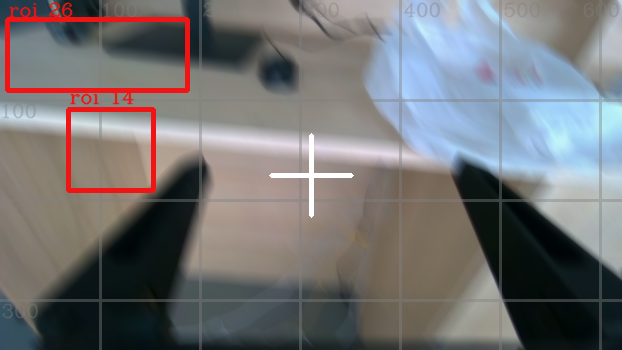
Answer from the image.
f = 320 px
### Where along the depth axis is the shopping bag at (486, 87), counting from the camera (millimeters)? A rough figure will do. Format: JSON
{"estimate_mm": 249}

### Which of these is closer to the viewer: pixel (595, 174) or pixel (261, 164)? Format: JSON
{"estimate": "pixel (595, 174)"}

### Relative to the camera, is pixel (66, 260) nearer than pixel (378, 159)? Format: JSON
{"estimate": false}

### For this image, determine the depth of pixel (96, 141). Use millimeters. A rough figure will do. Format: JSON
{"estimate_mm": 681}

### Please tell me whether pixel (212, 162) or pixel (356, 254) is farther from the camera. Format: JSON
{"estimate": "pixel (356, 254)"}

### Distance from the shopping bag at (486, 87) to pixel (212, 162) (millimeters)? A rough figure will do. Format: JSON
{"estimate_mm": 776}

